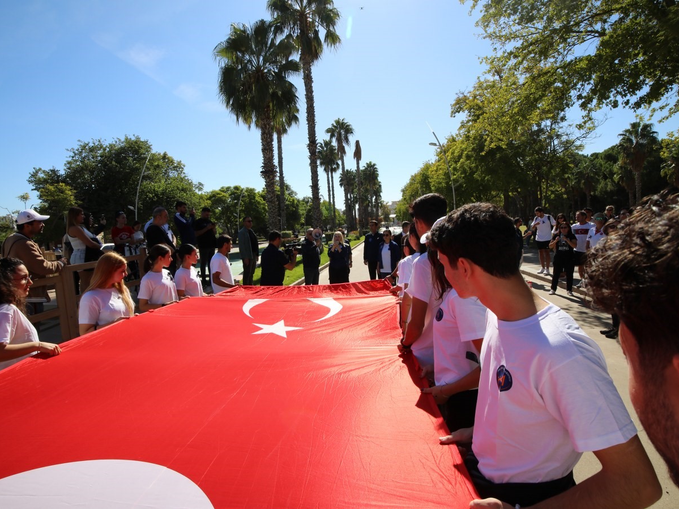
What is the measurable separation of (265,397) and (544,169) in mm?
28804

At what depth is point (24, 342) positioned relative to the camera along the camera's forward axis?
3226 millimetres

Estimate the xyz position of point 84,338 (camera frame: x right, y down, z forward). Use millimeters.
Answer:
(-2332, 766, 3574)

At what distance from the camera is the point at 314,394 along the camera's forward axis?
2591 millimetres

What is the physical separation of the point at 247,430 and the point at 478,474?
46.6 inches

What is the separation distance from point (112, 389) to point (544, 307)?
8.98 ft

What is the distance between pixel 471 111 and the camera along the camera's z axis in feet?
84.7

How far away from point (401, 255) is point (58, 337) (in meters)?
7.74

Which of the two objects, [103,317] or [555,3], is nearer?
[103,317]

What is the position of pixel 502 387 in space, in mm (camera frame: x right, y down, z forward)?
(568, 467, 1423)

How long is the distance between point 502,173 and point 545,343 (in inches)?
1087

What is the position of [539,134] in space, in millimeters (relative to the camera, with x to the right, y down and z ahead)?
(12843, -7733, 26252)

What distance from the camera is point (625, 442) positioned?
1159 mm

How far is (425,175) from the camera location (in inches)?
2055

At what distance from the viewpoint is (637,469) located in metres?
1.16

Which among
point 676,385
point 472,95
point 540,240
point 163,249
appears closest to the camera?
point 676,385

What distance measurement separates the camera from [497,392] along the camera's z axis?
1464mm

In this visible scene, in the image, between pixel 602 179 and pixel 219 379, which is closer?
pixel 219 379

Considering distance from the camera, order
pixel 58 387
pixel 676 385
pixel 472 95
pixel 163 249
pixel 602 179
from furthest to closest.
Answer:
1. pixel 602 179
2. pixel 472 95
3. pixel 163 249
4. pixel 58 387
5. pixel 676 385

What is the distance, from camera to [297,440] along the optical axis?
6.74 ft

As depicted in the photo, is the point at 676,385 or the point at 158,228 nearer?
the point at 676,385

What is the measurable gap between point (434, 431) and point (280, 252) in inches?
271

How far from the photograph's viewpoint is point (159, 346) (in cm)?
361
